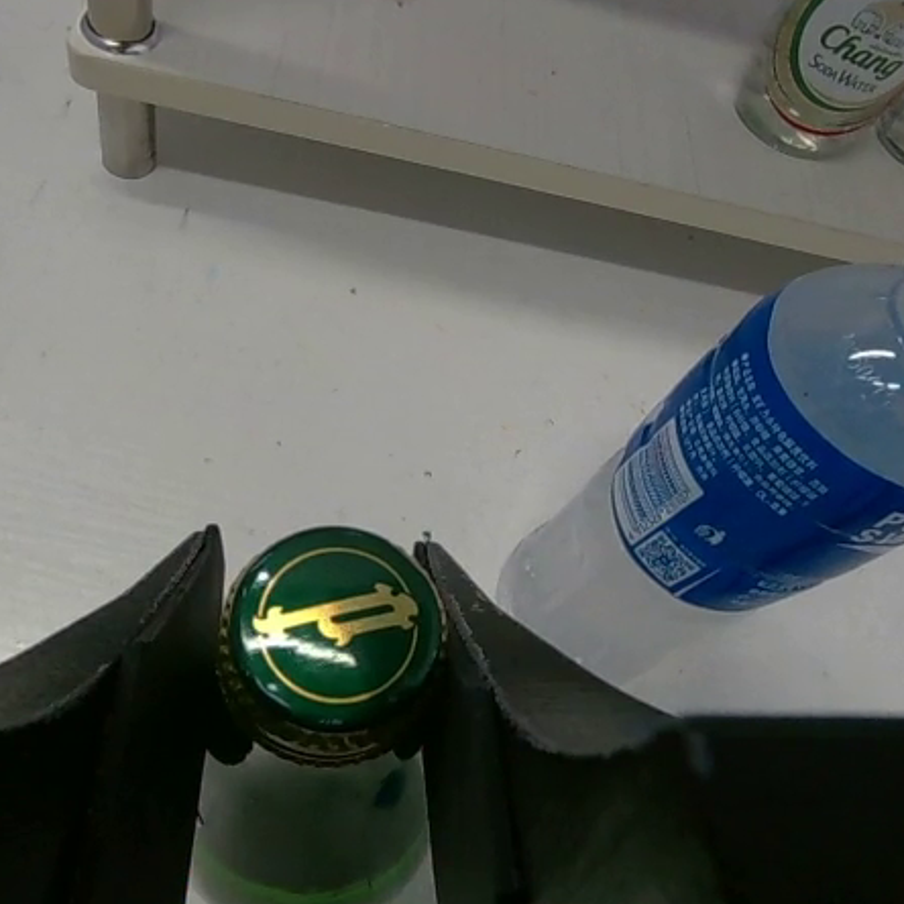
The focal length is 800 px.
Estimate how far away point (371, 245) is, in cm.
37.4
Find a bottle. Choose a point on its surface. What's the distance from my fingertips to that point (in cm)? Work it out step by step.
Where the fingertips would meet: at (321, 558), depth ≈ 14.9 cm
Bottle: at (837, 428), depth ≈ 15.7 cm
Forward = object depth - fingertip depth = 15.7 - 14.9 = 0.8 cm
Right of the fingertips ≈ 10.2 cm
Down from the fingertips ≈ -2.5 cm
Total distance = √(forward² + right² + down²) = √(0.8² + 10.2² + (-2.5)²) = 10.5 cm
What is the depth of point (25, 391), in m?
0.306
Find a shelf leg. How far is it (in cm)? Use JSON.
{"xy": [133, 1], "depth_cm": 29.7}
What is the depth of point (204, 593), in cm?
12.3
